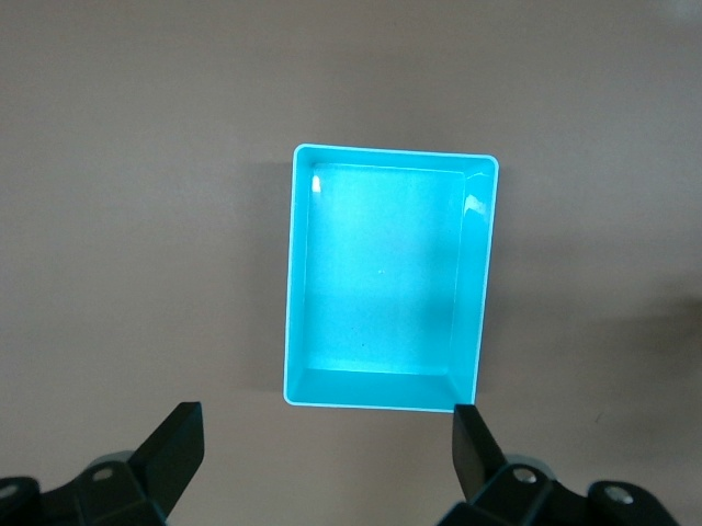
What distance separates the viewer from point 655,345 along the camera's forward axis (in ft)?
2.098

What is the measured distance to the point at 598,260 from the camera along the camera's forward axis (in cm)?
62.1

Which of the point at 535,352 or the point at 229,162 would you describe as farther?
the point at 535,352

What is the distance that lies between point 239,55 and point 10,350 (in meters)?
0.539

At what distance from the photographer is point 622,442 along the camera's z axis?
0.658 metres

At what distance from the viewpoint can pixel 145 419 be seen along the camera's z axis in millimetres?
635

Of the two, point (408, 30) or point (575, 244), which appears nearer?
point (408, 30)

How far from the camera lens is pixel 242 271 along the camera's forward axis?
61.0 centimetres

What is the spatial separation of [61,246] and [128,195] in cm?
12.2

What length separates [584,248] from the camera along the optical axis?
618mm

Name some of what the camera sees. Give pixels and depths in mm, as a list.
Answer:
- blue container (384,274): 617 mm

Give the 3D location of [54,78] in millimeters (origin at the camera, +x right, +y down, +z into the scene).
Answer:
(-407, -257, 572)

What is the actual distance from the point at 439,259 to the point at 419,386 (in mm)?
183

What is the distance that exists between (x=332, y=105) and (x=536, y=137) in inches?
11.43

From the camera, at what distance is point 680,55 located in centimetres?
58.8

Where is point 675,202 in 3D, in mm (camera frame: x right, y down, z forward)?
(467, -96, 613)

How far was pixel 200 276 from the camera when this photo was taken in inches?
24.02
